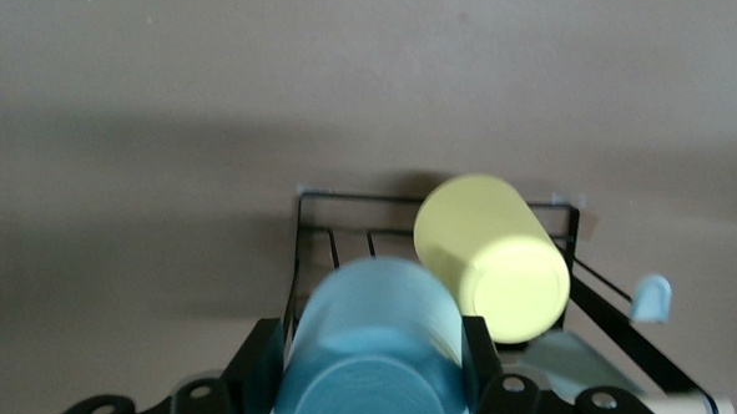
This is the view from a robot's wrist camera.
Is the light blue cup at (372,356) less than 4.2 inches from the gripper's fingertips?

Yes

